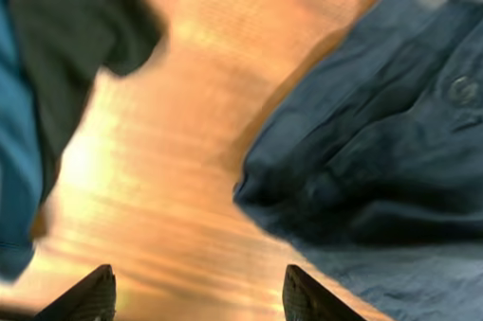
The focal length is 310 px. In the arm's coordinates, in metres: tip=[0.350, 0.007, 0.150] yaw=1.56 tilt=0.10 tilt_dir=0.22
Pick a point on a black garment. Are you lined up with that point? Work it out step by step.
Black garment: at (78, 34)
Spot straight below the gripper: (196, 104)
Gap right in the picture ≈ -0.068 m
Gap up in the picture ≈ 0.053 m
Picture right, in the arm's axes = (cos(yaw), sin(yaw)) = (cos(1.56), sin(1.56)) = (0.011, 1.000)
Picture up, in the arm's axes = (-sin(yaw), cos(yaw)) = (-1.000, 0.011)
Move = gap right × picture right + gap up × picture up = -0.068 × (0.011, 1.000) + 0.053 × (-1.000, 0.011) = (-0.054, -0.067) m
Goal = tip + move = (0.350, 0.007) + (-0.054, -0.067) = (0.296, -0.060) m
Length of the move = √((-0.054)² + (-0.067)²) = 0.086 m
Lined up (within 0.02 m)? 0.086 ≥ 0.02, so no
